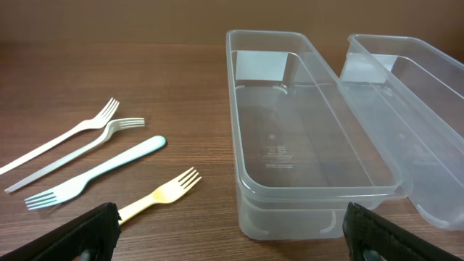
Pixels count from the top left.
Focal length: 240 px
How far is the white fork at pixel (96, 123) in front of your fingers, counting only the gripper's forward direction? I'd say 0.237 meters.
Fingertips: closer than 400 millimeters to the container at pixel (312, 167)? Yes.
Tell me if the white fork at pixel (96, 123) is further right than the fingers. No.
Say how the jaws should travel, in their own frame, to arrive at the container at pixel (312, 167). Measured from the fingertips in the tool frame, the container at pixel (312, 167) lies 0.103 meters right, 0.105 meters down and 0.185 meters forward.
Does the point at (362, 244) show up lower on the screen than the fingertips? Yes.
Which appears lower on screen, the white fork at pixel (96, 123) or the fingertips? The fingertips are lower in the image.
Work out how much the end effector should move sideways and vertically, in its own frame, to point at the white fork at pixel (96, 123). Move the gripper 0.198 meters left and 0.067 meters down.
